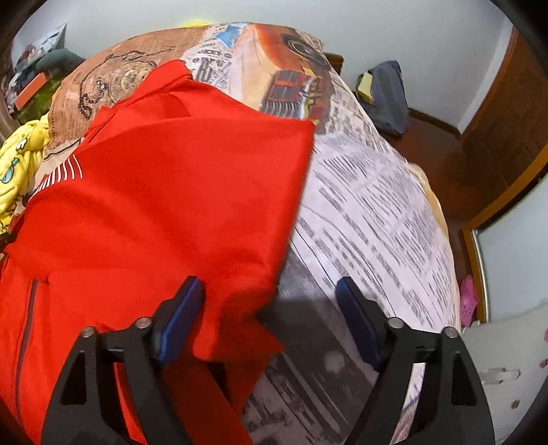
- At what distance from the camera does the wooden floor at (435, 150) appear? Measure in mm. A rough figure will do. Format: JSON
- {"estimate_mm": 1056}
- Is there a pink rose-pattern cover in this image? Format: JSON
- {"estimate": false}
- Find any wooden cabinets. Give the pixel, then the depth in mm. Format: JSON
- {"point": null, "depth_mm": null}
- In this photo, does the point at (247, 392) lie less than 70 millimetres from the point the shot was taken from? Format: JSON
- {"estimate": false}
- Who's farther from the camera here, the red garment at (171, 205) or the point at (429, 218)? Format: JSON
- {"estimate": "point at (429, 218)"}
